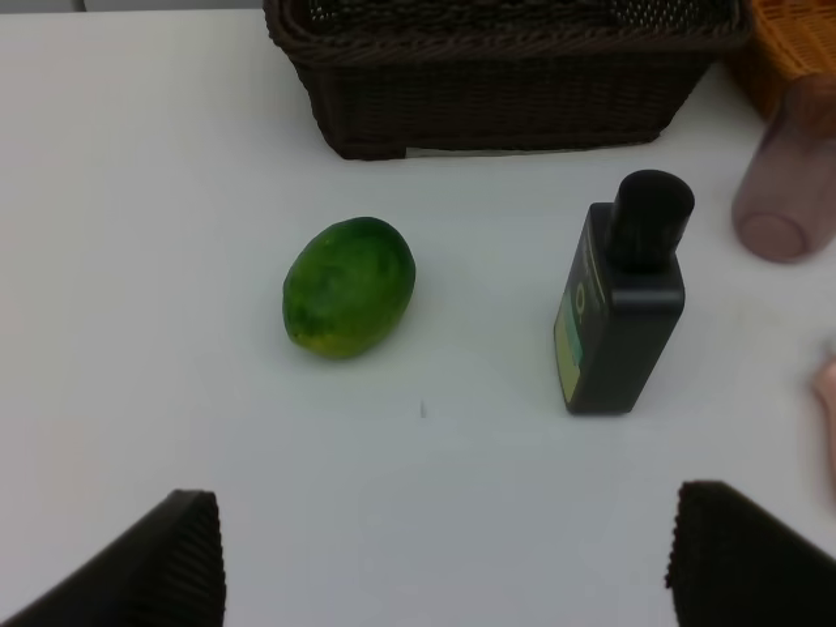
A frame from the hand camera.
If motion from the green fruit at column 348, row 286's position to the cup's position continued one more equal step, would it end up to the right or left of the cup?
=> Right.
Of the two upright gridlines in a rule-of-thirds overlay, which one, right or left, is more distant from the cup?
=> Left.
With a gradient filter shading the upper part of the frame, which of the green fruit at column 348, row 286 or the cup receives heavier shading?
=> The cup.
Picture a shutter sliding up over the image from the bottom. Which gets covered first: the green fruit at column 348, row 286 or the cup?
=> The green fruit.
